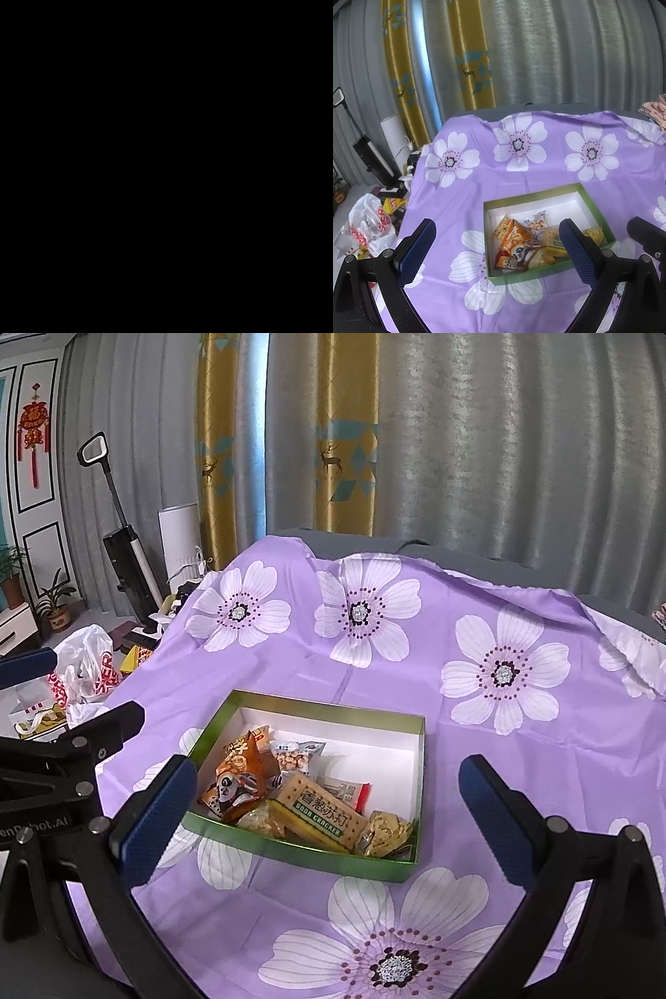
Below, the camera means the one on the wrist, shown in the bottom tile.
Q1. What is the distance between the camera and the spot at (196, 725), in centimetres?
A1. 45.1 centimetres

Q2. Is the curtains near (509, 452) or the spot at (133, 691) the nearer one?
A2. the spot at (133, 691)

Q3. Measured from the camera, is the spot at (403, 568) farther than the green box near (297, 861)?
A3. yes

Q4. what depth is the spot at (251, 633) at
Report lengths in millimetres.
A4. 678 millimetres

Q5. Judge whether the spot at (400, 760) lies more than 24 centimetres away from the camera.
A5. yes

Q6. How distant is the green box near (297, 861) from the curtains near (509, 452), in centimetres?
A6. 102.3 centimetres

